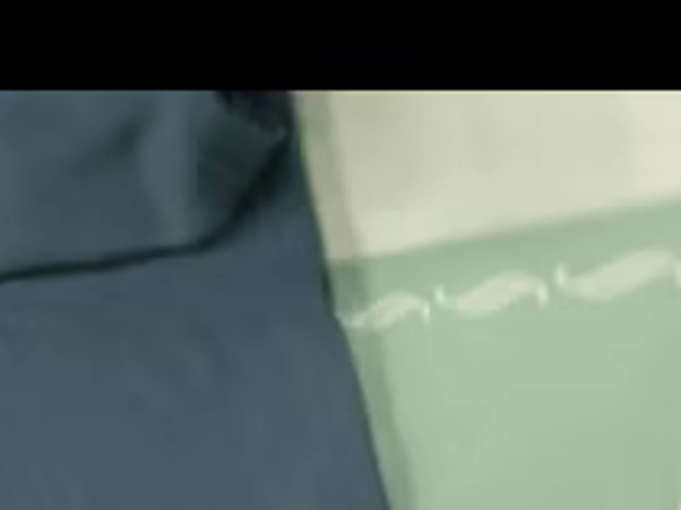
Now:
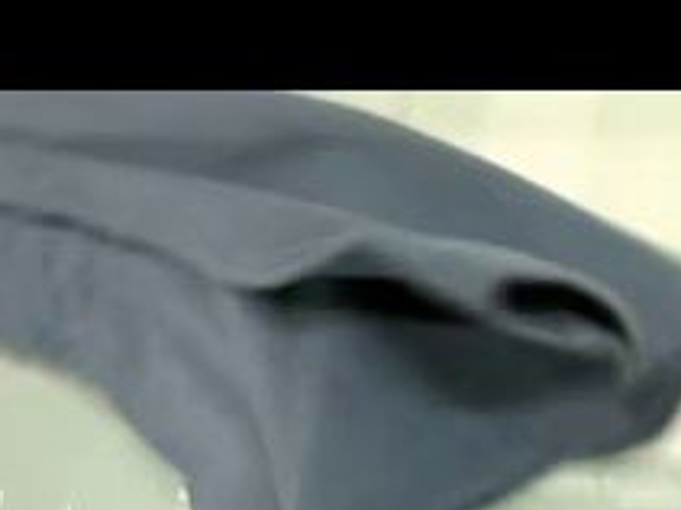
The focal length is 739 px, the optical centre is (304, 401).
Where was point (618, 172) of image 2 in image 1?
out of view
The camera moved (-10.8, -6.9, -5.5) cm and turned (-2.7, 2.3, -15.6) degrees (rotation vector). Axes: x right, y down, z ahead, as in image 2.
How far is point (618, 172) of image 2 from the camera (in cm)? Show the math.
In image 1: out of view, so can't triangulate
Depth by eye ≈ 27.4 cm
